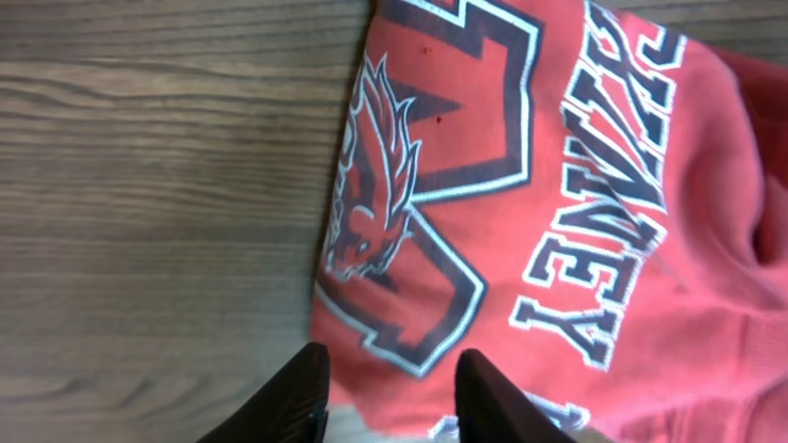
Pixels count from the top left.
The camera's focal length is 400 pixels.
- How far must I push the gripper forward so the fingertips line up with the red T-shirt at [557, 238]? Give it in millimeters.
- 57 millimeters from the fingertips.
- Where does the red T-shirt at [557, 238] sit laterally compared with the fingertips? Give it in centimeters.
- Looks like 5.9 centimeters to the right.
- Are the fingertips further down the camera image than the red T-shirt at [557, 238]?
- Yes.
